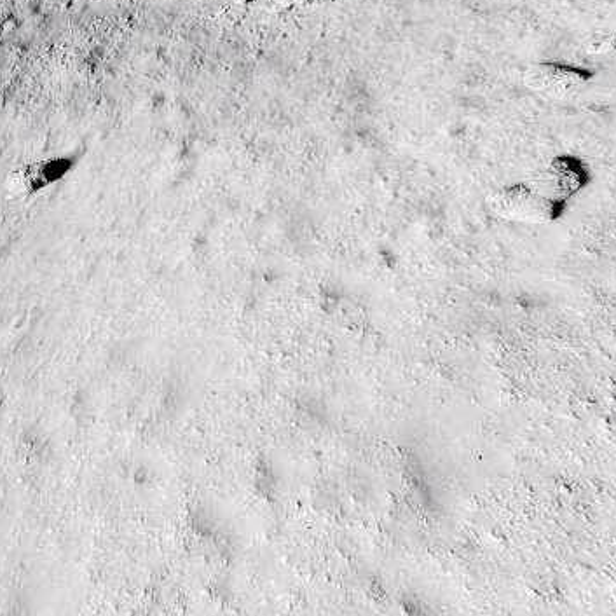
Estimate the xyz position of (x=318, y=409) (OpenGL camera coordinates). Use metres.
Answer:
(0.10, -1.41, -7.92)

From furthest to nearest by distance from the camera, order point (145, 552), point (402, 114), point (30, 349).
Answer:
1. point (402, 114)
2. point (30, 349)
3. point (145, 552)

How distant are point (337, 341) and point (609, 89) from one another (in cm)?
630

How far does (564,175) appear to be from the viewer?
30.0 feet

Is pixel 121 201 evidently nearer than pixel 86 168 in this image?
Yes

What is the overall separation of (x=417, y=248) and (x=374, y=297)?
1.14m

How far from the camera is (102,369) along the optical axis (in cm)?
1002

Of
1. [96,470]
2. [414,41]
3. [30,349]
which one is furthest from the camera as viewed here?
[414,41]

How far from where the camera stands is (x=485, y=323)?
7994 millimetres

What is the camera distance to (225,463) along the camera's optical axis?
7.81 meters

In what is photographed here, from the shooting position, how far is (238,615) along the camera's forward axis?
252 inches

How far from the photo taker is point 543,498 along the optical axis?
6.30m

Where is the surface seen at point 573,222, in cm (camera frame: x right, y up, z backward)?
(367, 121, -866)

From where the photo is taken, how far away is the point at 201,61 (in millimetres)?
17264

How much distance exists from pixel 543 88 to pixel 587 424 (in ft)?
22.1

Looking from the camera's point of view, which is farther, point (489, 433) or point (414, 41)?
point (414, 41)

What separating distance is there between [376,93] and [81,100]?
10895mm

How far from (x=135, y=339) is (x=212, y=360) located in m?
1.97

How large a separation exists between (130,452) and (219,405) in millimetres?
1624

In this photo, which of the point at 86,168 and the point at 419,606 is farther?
the point at 86,168

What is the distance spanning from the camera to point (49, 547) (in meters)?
7.81

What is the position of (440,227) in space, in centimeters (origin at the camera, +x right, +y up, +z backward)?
(206, 130, -951)

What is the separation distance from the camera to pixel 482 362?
25.0 feet
